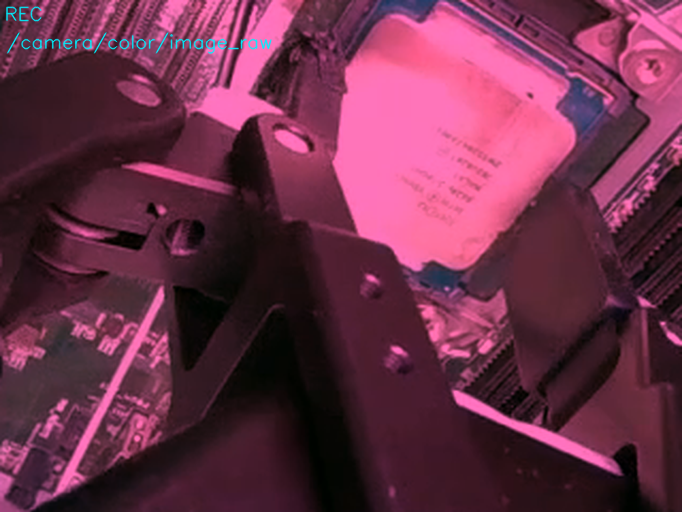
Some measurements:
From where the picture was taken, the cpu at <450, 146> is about 15.3 cm away.
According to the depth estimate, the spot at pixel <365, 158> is 15.6 cm from the camera.
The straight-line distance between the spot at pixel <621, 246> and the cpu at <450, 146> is 4.5 cm.
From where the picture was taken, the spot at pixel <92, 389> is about 20.8 cm away.
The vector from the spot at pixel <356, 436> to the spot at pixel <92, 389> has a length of 15.1 cm.
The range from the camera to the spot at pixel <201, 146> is 11.5 cm.
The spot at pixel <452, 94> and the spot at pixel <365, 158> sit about 2.0 cm from each other.
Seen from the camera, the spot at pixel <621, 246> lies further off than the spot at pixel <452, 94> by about 2.3 cm.
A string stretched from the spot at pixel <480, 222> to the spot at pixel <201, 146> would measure 6.6 cm.
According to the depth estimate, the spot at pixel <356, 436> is 7.1 cm from the camera.
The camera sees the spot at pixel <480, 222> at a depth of 16.2 cm.
